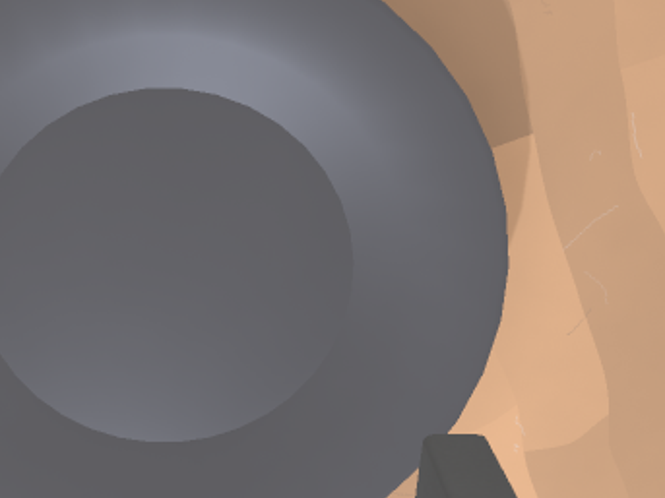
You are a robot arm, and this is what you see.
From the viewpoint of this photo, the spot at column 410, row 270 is 0.397 m away.
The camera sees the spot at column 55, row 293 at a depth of 0.383 m.
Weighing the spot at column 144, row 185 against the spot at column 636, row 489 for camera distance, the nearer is the spot at column 144, row 185.
